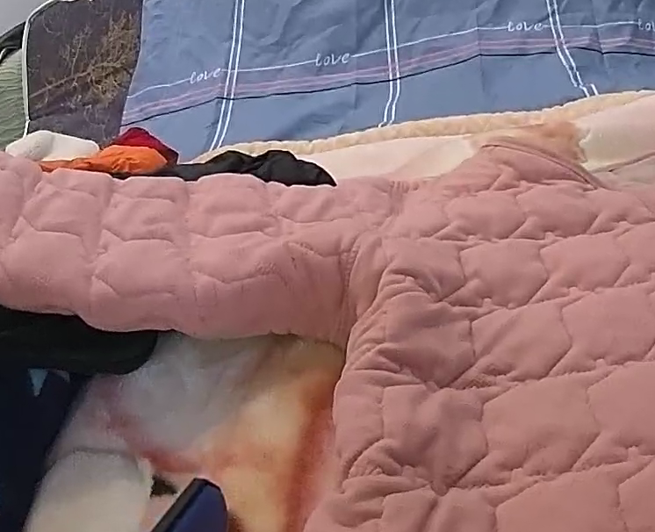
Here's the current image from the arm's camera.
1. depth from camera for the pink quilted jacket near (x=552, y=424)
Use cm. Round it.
Maybe 22 cm.
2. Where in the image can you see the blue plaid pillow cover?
(x=464, y=3)
